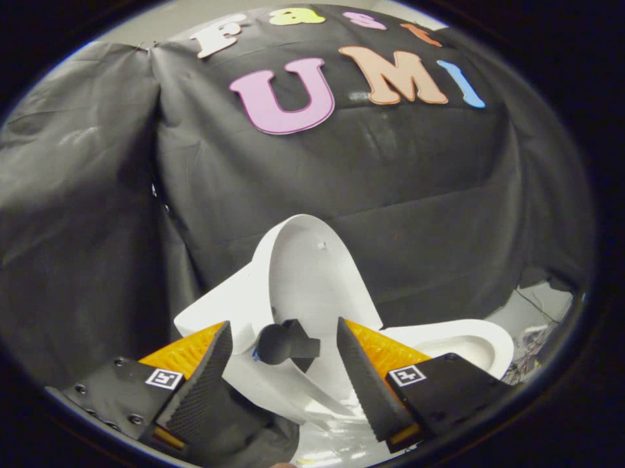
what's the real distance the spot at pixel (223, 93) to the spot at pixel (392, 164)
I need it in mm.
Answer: 606
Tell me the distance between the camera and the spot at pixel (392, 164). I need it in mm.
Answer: 602
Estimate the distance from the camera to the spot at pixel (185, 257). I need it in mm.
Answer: 583
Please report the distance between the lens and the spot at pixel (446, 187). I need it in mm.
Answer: 626
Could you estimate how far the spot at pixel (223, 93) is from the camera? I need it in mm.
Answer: 511
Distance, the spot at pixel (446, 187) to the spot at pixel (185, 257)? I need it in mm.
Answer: 915
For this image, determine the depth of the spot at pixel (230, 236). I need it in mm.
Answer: 637
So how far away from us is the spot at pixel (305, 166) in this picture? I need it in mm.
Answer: 600
